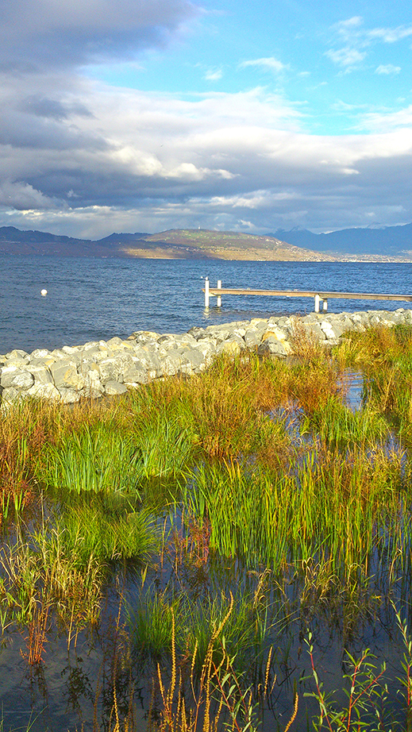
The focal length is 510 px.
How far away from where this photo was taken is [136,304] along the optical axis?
2909cm

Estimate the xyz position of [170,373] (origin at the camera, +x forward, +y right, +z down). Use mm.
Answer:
(8779, -611, 128)

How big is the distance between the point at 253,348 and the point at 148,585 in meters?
8.55

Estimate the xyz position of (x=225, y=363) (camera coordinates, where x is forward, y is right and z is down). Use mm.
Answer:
(7833, 289, -43)

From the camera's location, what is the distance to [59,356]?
9.44 metres

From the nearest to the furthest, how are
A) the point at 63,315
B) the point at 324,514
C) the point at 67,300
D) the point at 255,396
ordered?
the point at 324,514 → the point at 255,396 → the point at 63,315 → the point at 67,300

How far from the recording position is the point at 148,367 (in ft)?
28.3

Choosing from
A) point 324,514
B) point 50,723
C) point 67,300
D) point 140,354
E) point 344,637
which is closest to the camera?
point 50,723

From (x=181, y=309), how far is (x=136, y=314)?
139 inches

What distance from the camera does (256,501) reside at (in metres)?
3.68

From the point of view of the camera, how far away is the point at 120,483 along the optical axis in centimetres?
434

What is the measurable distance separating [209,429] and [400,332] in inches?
319

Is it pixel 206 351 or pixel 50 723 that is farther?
pixel 206 351

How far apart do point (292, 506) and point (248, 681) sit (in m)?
1.34

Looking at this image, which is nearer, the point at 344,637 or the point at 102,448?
the point at 344,637

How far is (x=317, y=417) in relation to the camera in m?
5.98

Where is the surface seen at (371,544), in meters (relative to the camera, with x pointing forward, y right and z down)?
(3.35, 1.06, 1.15)

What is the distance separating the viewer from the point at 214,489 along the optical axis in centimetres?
385

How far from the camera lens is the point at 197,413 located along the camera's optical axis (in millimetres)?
5530

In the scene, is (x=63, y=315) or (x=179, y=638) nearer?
(x=179, y=638)

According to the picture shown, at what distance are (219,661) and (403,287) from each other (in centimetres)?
5255

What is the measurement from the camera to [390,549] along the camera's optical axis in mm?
3428

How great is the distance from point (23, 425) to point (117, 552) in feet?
6.26
